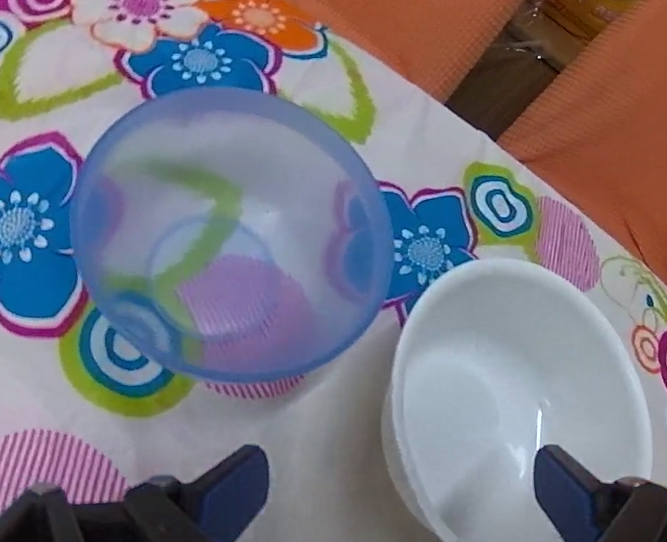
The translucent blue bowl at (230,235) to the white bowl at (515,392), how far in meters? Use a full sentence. distance from the translucent blue bowl at (230,235) to the white bowl at (515,392) is roughly 0.133 m
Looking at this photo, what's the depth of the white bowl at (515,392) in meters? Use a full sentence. The camera depth at the white bowl at (515,392) is 0.218 m.
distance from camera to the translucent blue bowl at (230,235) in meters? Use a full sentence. The camera sees the translucent blue bowl at (230,235) at a depth of 0.204 m.
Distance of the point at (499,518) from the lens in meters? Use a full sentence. The point at (499,518) is at a depth of 0.190 m.
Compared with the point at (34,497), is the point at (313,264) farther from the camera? yes
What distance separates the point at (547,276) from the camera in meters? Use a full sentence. Looking through the camera, the point at (547,276) is about 0.191 m away.
